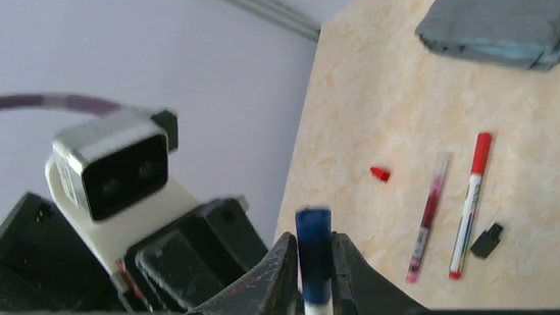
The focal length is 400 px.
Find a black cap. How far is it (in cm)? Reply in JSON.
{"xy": [487, 241], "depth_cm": 34.2}
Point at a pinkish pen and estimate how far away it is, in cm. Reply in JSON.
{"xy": [428, 217], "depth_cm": 41.9}
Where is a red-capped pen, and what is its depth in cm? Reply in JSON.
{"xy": [468, 205], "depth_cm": 37.2}
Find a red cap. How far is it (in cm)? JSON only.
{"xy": [379, 173], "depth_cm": 50.8}
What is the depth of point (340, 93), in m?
0.700
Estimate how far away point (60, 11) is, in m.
0.698
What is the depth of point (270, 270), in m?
0.107
